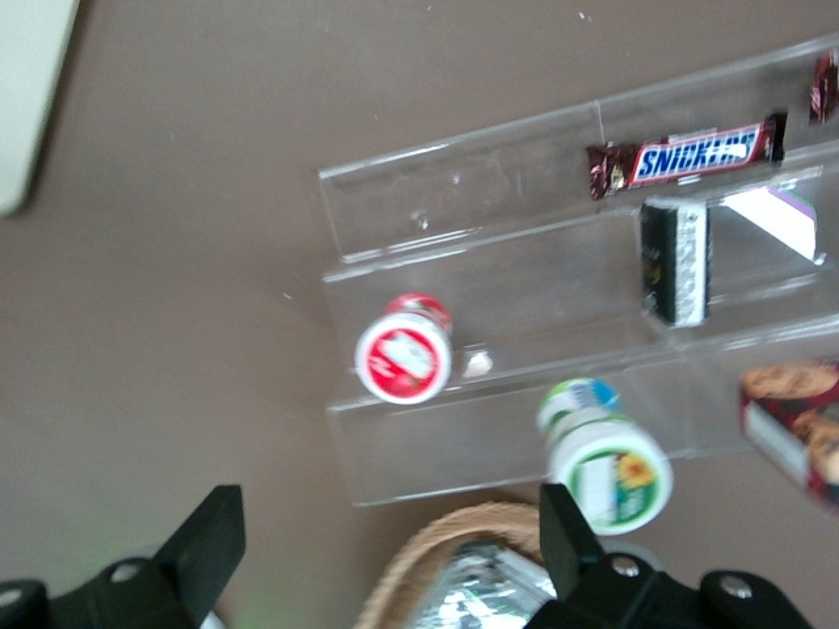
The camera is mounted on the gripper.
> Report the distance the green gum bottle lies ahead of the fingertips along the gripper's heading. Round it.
9 centimetres
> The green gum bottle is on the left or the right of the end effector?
Right
